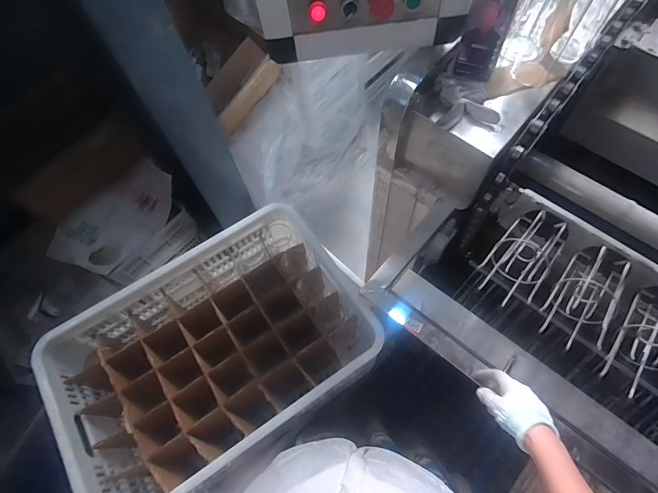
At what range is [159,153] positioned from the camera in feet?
5.328

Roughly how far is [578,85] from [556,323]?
58.4 cm

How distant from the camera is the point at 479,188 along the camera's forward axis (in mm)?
748

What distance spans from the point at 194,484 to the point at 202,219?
1.148m

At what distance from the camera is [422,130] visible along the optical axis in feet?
2.499

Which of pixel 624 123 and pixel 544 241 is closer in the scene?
pixel 544 241

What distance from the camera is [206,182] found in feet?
4.728

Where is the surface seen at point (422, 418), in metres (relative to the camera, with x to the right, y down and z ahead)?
(0.373, 0.691, 1.434)

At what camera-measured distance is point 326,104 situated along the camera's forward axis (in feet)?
6.356

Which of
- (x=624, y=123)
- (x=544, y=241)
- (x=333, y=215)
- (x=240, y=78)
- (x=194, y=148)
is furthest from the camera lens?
(x=333, y=215)

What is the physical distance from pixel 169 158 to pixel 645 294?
5.380 feet

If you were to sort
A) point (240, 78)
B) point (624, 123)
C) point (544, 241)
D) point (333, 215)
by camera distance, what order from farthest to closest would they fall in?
point (333, 215) > point (240, 78) > point (624, 123) > point (544, 241)

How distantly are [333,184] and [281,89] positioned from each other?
0.589m

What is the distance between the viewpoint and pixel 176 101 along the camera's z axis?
3.549 feet

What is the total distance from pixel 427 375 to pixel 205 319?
0.992 m

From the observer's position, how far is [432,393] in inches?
56.66

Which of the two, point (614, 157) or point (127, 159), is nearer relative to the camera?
point (614, 157)

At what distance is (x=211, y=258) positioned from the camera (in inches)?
34.98

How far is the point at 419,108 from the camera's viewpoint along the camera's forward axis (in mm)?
747

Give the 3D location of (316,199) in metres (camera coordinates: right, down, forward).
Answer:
(-0.065, -0.254, 2.071)

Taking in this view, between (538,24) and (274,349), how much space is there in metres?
0.861

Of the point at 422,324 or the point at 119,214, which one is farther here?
the point at 119,214

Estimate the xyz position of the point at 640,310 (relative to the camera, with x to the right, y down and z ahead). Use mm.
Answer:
(545, 113, 632)
